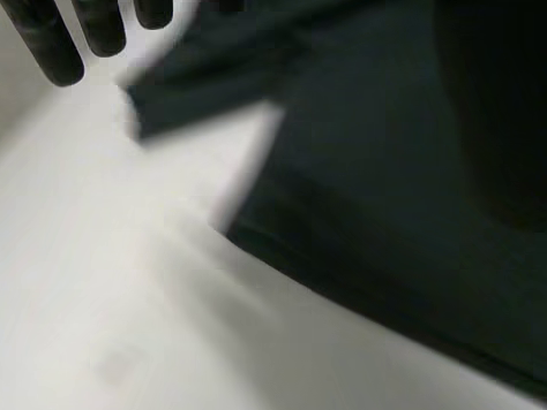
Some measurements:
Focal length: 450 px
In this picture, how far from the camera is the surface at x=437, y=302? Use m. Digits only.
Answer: 0.206
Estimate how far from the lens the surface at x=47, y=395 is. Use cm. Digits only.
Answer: 28.4
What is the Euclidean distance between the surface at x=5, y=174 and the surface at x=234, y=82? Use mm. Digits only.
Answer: 400
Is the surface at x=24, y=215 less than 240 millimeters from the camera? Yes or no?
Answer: No.
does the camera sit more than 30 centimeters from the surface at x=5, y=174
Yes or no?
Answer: Yes.
